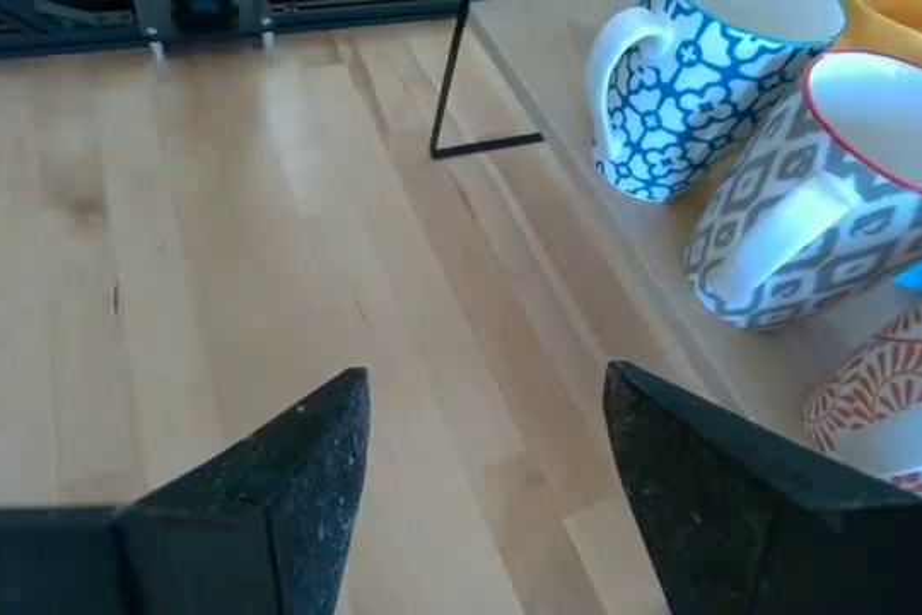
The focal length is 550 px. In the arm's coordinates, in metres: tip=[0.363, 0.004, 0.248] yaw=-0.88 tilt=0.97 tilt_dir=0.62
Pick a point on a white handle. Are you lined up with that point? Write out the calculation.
White handle: pixel (921, 441)
Going straight down, the gripper lands at: (401, 591)
Gap right in the image ≈ 0.164 m
Gap up in the image ≈ 0.023 m
Image right, in the arm's axes = (cos(yaw), sin(yaw)) = (cos(-0.88), sin(-0.88)) = (0.637, -0.771)
Image up, in the arm's axes = (-sin(yaw), cos(yaw)) = (0.771, 0.637)
Move = gap right × image right + gap up × image up = 0.164 × (0.637, -0.771) + 0.023 × (0.771, 0.637) = (0.122, -0.112) m
Goal = tip + move = (0.363, 0.004) + (0.122, -0.112) = (0.485, -0.108) m
Distance to move = √(0.122² + (-0.112)²) = 0.166 m
Lined up (within 0.02 m)? 0.166 ≥ 0.02, so no
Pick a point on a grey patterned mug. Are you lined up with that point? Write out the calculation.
Grey patterned mug: pixel (846, 197)
Going straight down, the gripper lands at: (401, 591)
Gap right in the image ≈ 0.137 m
Gap up in the image ≈ 0.095 m
Image right, in the arm's axes = (cos(yaw), sin(yaw)) = (cos(-0.88), sin(-0.88)) = (0.637, -0.771)
Image up, in the arm's axes = (-sin(yaw), cos(yaw)) = (0.771, 0.637)
Move = gap right × image right + gap up × image up = 0.137 × (0.637, -0.771) + 0.095 × (0.771, 0.637) = (0.161, -0.045) m
Goal = tip + move = (0.363, 0.004) + (0.161, -0.045) = (0.524, -0.041) m
Distance to move = √(0.161² + (-0.045)²) = 0.167 m
Lined up (within 0.02 m)? 0.167 ≥ 0.02, so no
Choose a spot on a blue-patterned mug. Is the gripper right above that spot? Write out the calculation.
Blue-patterned mug: pixel (697, 60)
Going straight down, the gripper lands at: (401, 591)
Gap right in the image ≈ 0.105 m
Gap up in the image ≈ 0.174 m
Image right, in the arm's axes = (cos(yaw), sin(yaw)) = (cos(-0.88), sin(-0.88)) = (0.637, -0.771)
Image up, in the arm's axes = (-sin(yaw), cos(yaw)) = (0.771, 0.637)
Move = gap right × image right + gap up × image up = 0.105 × (0.637, -0.771) + 0.174 × (0.771, 0.637) = (0.201, 0.030) m
Goal = tip + move = (0.363, 0.004) + (0.201, 0.030) = (0.564, 0.034) m
Distance to move = √(0.201² + 0.030²) = 0.203 m
Lined up (within 0.02 m)? 0.203 ≥ 0.02, so no
